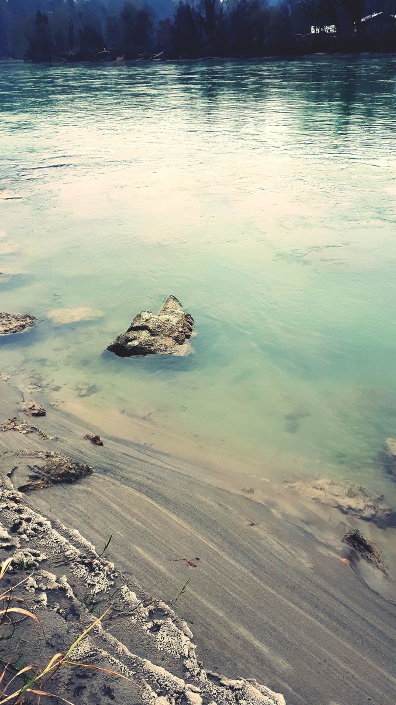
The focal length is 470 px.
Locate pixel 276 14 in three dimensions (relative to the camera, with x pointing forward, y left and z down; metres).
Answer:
(68.04, -11.30, -48.66)

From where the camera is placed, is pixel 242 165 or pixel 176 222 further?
pixel 242 165

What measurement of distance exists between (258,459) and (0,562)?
1.99m

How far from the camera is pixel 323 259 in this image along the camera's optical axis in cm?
701

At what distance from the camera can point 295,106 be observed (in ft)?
71.2

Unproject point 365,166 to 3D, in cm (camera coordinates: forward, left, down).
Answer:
(1147, -407, -453)

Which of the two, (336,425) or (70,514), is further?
(336,425)

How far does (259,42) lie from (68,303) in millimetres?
75733

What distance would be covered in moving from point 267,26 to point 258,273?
2920 inches

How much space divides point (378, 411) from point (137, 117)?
2109 centimetres

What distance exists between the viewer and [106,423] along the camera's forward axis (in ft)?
13.5

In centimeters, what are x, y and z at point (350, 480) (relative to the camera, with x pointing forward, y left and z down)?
(355, -114, 96)

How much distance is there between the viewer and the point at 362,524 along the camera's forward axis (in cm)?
319

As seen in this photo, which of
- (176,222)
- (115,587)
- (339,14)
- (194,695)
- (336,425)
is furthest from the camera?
(339,14)

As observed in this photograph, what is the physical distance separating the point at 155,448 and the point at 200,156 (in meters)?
11.8

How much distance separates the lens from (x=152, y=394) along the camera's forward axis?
4.52m

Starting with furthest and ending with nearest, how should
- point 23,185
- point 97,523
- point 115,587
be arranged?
point 23,185, point 97,523, point 115,587

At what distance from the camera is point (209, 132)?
17.5 metres

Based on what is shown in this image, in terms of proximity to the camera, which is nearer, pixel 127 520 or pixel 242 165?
pixel 127 520

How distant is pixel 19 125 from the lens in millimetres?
20434

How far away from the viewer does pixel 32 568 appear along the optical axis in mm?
2511

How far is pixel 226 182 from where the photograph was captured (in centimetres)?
1084

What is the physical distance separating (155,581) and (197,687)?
63cm
